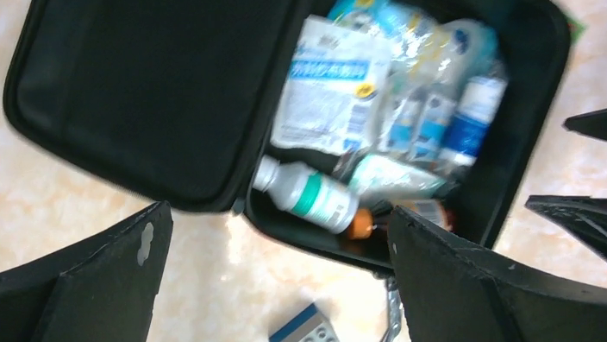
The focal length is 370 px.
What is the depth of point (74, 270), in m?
0.081
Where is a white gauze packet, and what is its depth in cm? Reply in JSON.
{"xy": [332, 98], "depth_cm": 33.9}
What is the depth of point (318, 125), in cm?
34.2
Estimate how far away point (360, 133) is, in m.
0.346
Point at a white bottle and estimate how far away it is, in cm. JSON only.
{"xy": [306, 193], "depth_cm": 32.7}
